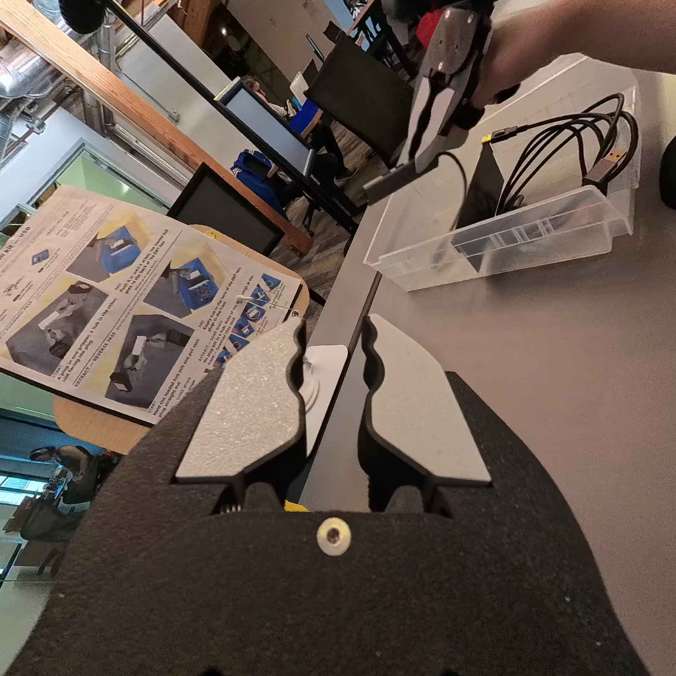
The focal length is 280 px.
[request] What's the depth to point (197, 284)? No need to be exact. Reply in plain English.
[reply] In this image, the depth of point (197, 284) is roughly 0.43 m.
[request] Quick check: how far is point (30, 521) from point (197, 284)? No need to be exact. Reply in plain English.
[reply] The distance of point (30, 521) from point (197, 284) is about 4.63 m.
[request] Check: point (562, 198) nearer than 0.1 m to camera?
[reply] no
